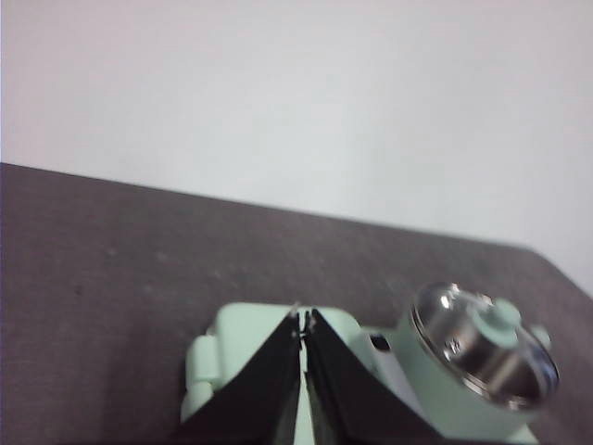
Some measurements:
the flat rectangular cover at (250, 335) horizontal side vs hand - left
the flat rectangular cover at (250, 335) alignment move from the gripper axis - 0.052 meters to the left and 0.174 meters down
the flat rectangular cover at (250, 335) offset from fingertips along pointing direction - 0.240 meters
